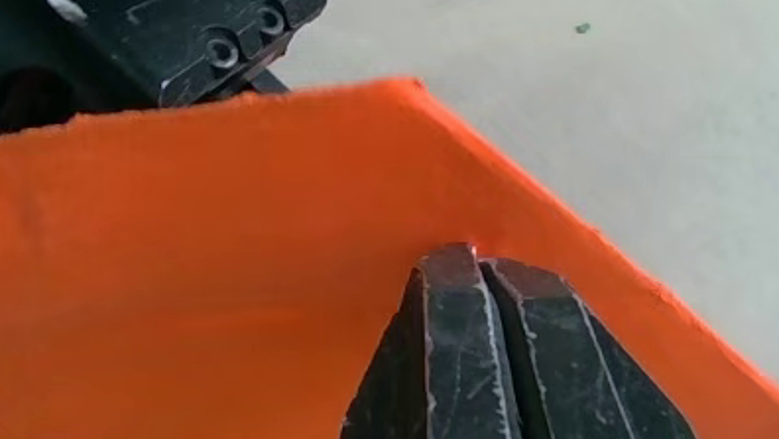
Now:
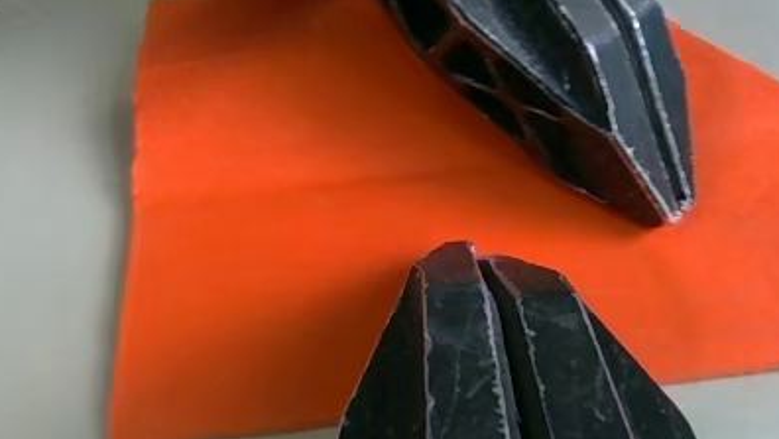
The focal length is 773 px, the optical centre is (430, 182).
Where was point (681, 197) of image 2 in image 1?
hidden
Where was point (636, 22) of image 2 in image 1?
hidden
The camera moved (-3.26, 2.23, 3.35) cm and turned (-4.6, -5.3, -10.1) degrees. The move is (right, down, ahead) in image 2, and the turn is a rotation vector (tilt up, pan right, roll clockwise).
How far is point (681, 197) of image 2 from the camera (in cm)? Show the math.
In image 1: hidden, so can't triangulate
Depth by eye ≈ 10.7 cm
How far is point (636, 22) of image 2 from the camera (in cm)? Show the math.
In image 1: hidden, so can't triangulate
Depth by eye ≈ 10.3 cm
